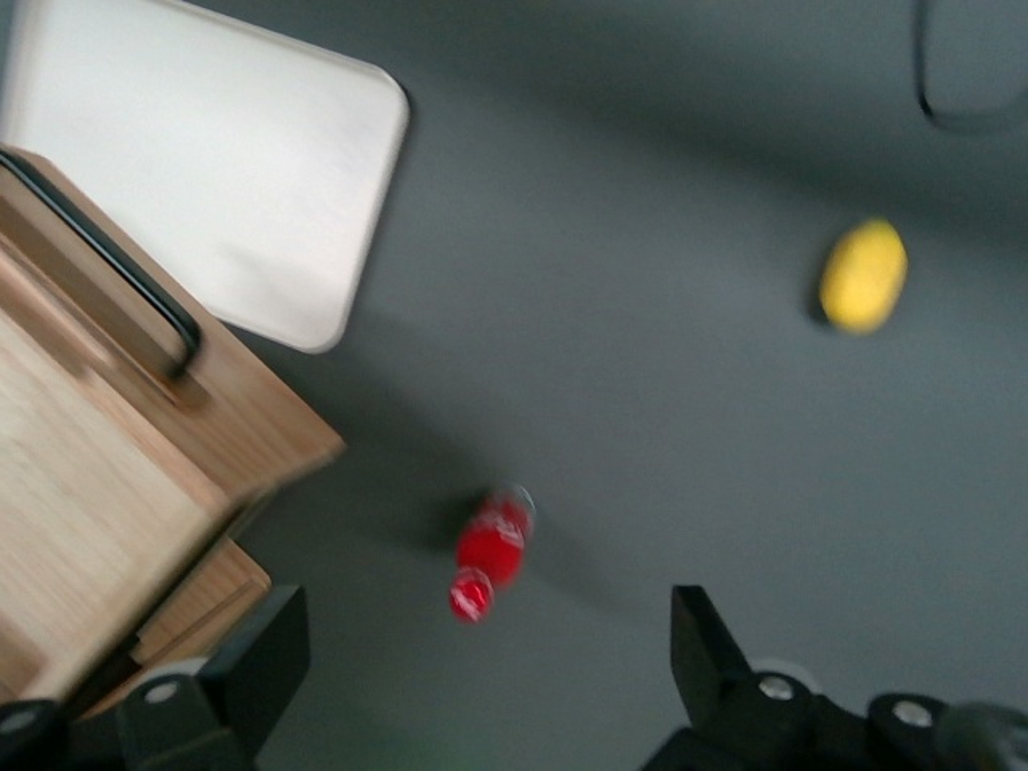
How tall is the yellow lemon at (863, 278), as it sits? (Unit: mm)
About 50 mm
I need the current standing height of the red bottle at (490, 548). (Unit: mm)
About 188 mm
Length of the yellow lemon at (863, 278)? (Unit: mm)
About 95 mm
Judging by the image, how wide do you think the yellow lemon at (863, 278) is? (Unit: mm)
About 61 mm
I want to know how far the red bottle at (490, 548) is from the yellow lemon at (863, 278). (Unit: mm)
About 371 mm
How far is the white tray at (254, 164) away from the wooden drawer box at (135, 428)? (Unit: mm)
About 376 mm
